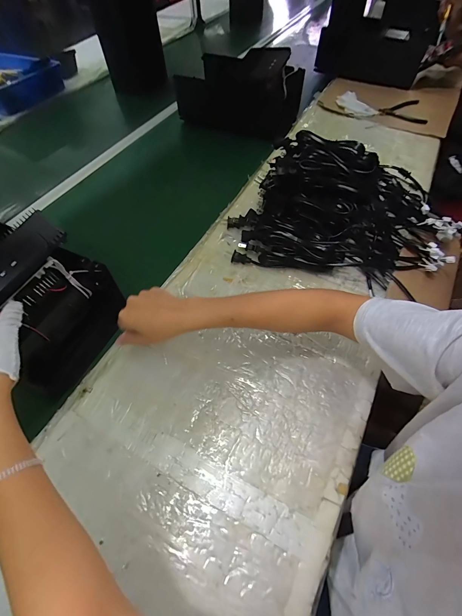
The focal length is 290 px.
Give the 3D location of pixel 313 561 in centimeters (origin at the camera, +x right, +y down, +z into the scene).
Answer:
(10.0, 30.8, 35.3)

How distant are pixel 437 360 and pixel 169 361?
0.37 m

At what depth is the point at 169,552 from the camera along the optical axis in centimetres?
35.9

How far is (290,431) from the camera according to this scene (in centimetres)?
43.4

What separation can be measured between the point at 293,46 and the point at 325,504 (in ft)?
5.86

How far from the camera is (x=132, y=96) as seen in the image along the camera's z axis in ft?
3.65

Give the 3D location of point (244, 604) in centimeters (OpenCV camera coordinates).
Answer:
(1.5, 33.8, 33.1)

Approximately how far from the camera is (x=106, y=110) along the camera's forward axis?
1.14 m

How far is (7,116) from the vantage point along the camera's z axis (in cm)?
99.6

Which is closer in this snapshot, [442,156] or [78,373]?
[78,373]

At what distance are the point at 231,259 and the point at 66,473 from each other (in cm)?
44.9

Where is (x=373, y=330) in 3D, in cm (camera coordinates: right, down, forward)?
(17.6, 2.7, 35.9)

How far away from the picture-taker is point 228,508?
0.38 m

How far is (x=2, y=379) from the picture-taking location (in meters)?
0.30

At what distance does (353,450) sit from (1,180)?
1.07 meters

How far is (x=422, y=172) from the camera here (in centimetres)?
82.7

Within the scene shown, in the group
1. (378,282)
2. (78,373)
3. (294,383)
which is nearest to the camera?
(294,383)

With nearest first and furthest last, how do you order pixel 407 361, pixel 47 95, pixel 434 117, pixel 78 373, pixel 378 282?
1. pixel 407 361
2. pixel 78 373
3. pixel 378 282
4. pixel 434 117
5. pixel 47 95

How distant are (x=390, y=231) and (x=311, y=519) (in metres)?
0.53

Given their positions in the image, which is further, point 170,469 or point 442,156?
point 442,156

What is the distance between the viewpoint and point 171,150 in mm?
1000

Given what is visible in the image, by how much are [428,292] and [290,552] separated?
0.57 m
